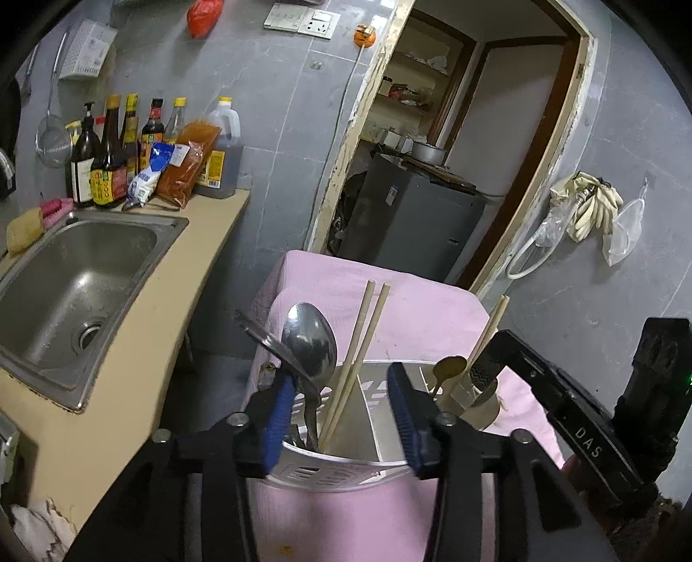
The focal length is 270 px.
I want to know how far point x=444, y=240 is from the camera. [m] 1.291 metres
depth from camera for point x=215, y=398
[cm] 91.3 centimetres
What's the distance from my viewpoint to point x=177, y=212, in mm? 469 millimetres
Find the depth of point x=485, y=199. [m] 1.182 metres
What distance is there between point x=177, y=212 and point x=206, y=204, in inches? 3.1 inches
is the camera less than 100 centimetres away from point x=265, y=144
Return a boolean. true
